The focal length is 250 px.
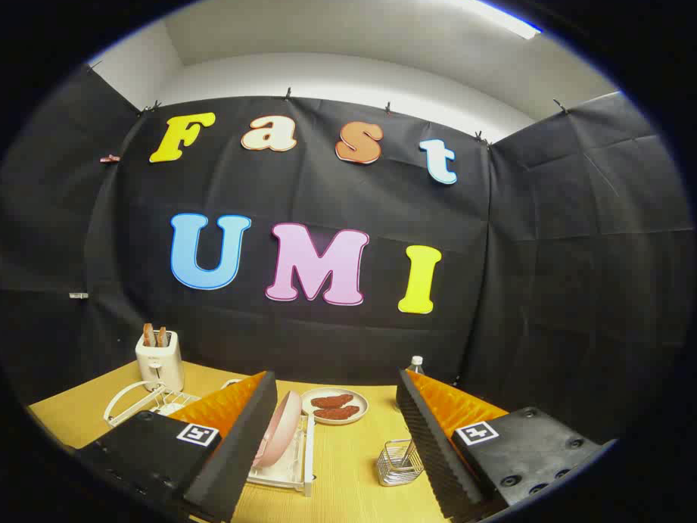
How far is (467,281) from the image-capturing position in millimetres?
1018

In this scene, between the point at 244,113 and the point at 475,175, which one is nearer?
the point at 244,113

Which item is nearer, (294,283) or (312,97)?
(294,283)

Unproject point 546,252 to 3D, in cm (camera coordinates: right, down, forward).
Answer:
(80.6, -5.6, 77.4)

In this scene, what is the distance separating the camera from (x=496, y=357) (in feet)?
2.824

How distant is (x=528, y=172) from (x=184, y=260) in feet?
5.016

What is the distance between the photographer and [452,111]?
1.095 meters

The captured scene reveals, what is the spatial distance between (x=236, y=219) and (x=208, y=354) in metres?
0.586

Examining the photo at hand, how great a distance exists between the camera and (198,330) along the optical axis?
0.753 metres

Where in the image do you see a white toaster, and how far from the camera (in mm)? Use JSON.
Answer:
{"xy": [160, 359], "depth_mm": 444}

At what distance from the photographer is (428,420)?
0.252ft

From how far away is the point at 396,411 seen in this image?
0.569 metres

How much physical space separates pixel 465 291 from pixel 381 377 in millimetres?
561

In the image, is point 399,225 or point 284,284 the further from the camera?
point 399,225

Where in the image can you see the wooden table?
(343,490)

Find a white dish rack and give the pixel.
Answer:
[294, 475]

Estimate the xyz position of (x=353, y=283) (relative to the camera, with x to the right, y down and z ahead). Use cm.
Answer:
(1.7, 9.1, 89.9)

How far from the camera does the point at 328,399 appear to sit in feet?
1.954

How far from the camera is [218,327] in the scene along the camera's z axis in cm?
77.2

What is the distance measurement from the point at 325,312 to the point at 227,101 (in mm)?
1203

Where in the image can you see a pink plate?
(275, 436)

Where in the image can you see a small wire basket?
[399,464]
